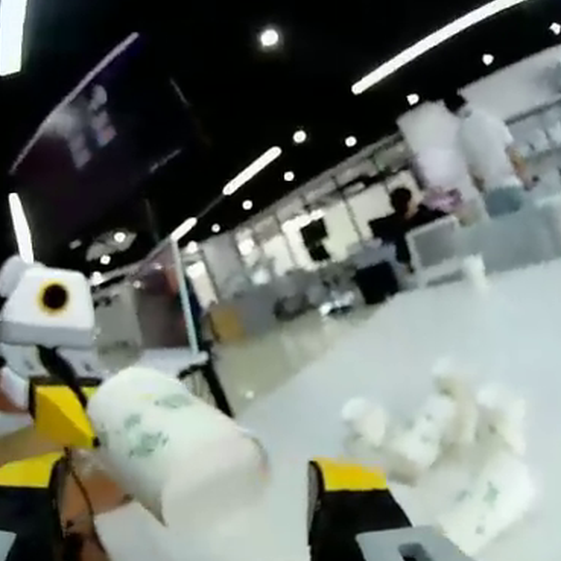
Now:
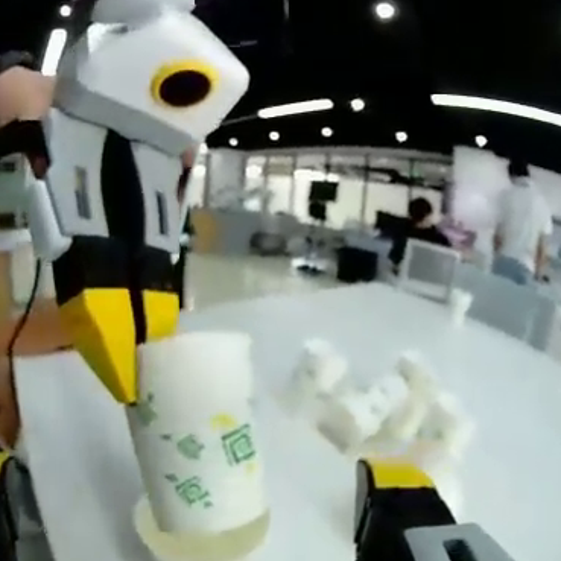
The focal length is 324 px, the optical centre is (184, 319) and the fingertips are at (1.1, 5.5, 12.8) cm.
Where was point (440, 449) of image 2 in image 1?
[500, 445]
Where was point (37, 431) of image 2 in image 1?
out of view
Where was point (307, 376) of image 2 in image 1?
[356, 439]
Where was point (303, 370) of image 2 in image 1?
[351, 436]
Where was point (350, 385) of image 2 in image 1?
[398, 425]
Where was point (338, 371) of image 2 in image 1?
[380, 421]
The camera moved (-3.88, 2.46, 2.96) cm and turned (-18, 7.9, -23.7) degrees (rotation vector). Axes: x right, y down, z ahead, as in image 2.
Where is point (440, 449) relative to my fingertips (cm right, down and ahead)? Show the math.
Same point in image 1: (500, 445)
Lens distortion: noticeable, but triangulation still works here
Without the rotation = (500, 445) rotated by (18, -7.9, 23.7) degrees = (356, 417)
Shift in x = 356 - 440 = -84 px
Pixels from centre = 356 - 184 = 172 px
Depth = (focal length * move right - pixels from centre * move ahead) / shift = (324 * (-3.88) - 172 * 2.96) / (-84) = (-1257.12 - 509.12) / (-84) = -1766.24 / (-84) = 21.0 cm
Right of the camera ≈ 23.5 cm
Down from the camera ≈ 11.9 cm
Offset = (right, down, depth) - fingertips = (23.5, 11.9, 21.0) - (1.1, 5.5, 12.8) = (22.4, 6.4, 8.2) cm
Between the fingers? no
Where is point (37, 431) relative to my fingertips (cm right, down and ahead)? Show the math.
Same point in image 1: out of view, so can't triangulate
Depth ≈ 30.1 cm
Right of the camera ≈ -15.5 cm
Down from the camera ≈ 11.7 cm
Offset = (right, down, depth) - fingertips = (-15.5, 11.7, 30.1) - (1.1, 5.5, 12.8) = (-16.6, 6.2, 17.3) cm
Between the fingers? no
